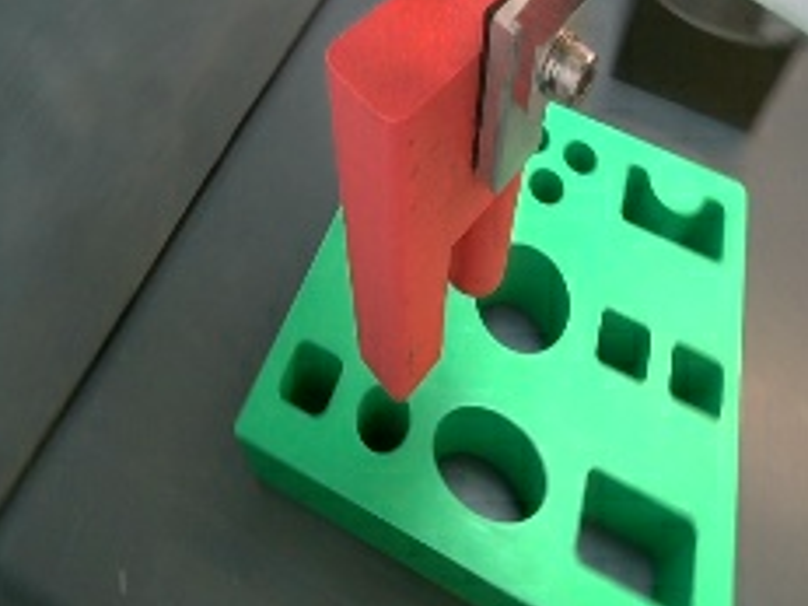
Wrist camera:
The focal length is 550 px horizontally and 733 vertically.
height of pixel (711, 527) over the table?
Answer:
Around 2.0 inches.
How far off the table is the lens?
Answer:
Around 12.2 inches.
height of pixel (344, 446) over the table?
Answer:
Around 2.0 inches.
